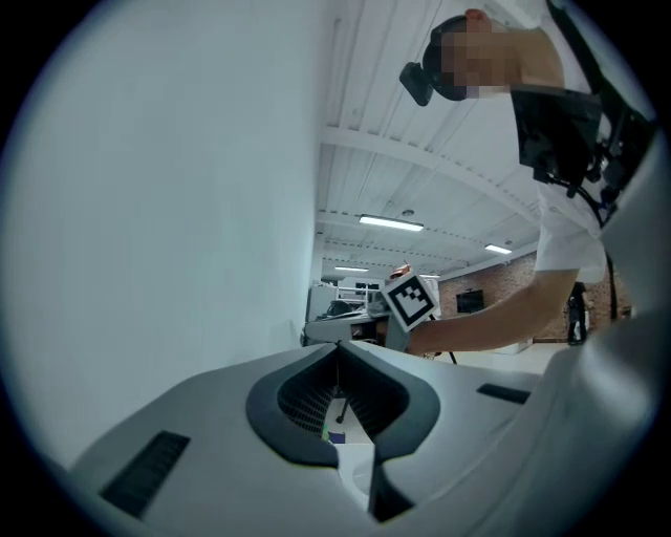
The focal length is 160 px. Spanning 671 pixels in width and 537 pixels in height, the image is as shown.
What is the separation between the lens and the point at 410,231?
3.421m

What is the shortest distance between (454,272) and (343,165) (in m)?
5.345

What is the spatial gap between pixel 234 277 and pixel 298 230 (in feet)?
2.559

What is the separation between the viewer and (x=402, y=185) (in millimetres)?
2202

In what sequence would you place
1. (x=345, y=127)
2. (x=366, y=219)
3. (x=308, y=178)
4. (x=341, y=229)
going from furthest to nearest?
(x=341, y=229)
(x=366, y=219)
(x=345, y=127)
(x=308, y=178)

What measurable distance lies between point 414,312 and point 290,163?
645mm

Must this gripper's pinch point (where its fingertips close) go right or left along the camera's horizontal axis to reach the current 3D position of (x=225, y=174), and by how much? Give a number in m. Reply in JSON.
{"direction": "left", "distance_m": 0.178}

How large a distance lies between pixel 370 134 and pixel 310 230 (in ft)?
4.574

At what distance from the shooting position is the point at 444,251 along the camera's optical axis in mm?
4405

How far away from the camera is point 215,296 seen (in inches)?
8.20

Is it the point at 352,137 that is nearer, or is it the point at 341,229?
the point at 352,137

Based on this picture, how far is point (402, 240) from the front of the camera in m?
4.060

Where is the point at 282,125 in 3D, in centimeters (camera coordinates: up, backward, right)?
(40.7, -35.5, -16.0)

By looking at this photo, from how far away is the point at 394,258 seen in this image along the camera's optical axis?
5.154 metres

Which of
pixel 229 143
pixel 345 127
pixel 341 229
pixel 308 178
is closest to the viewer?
pixel 229 143

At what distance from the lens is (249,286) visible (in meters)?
0.335

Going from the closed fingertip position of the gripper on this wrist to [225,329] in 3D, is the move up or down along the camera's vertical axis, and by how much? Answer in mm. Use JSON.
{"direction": "down", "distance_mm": 62}

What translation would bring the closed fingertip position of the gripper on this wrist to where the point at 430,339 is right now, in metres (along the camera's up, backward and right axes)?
(-0.052, -0.086, 0.124)

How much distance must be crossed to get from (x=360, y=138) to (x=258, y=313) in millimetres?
1935

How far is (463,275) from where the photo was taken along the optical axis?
15.372 ft

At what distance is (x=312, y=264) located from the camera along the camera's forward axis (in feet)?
11.937

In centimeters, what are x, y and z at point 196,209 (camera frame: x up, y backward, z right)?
(6.9, -14.9, -17.2)

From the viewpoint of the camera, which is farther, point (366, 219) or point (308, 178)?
point (366, 219)

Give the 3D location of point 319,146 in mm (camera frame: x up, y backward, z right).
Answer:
(1258, -1429, -196)

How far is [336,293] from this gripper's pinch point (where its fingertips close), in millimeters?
3009

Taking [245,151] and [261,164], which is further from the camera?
[261,164]

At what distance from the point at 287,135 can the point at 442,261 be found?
597.5cm
